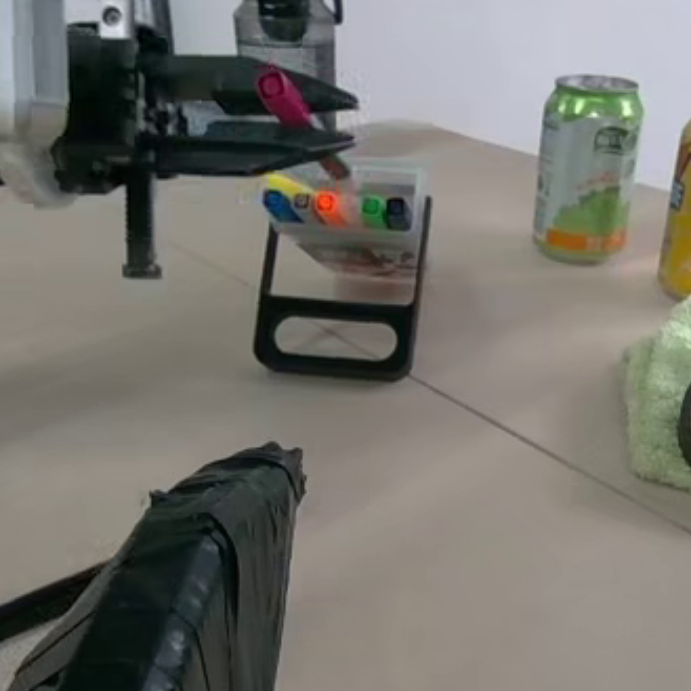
Would you mind estimating how wide the green can at column 593, row 112 is?
around 2.3 inches
Which is closest to the camera between the green can at column 593, row 112 and the pen holder at column 364, row 225?
the pen holder
Give an estimate of the overall length of the green can at column 593, row 112.
around 4.4 inches
